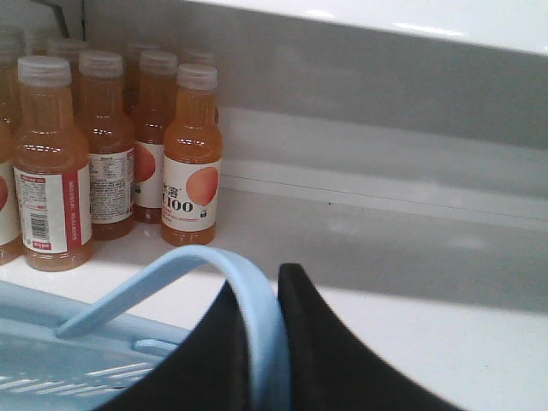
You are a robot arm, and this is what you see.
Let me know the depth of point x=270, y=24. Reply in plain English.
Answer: 52.6 centimeters, roughly.
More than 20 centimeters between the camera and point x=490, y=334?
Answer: yes
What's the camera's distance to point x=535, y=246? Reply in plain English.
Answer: The camera is 63.5 centimeters from point x=535, y=246.
